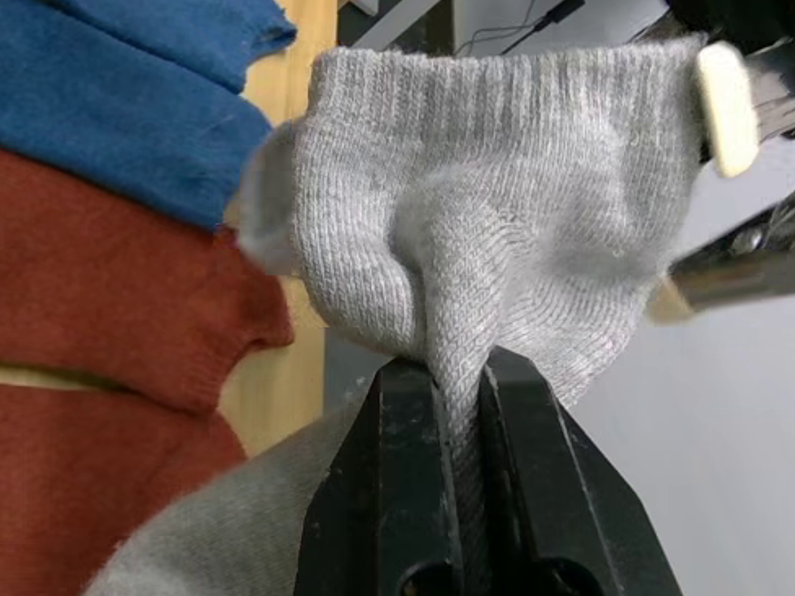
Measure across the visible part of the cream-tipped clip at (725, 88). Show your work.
Real size ≈ 2.3 cm
Edges: (717, 43), (741, 172)
Apparent size = √((741 − 717)² + (172 − 43)²) = 131 px
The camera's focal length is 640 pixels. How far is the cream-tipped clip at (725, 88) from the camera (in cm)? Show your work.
Distance from the camera = focal length × real size / apparent size = 640 × 2.3 / 131 = 11.2 cm
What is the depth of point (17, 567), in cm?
20.5
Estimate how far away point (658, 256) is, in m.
0.112
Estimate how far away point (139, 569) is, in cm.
9.5
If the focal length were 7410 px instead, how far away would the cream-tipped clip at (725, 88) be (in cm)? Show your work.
Distance from the camera = focal length × real size / apparent size = 7410 × 2.3 / 131 = 130.1 cm
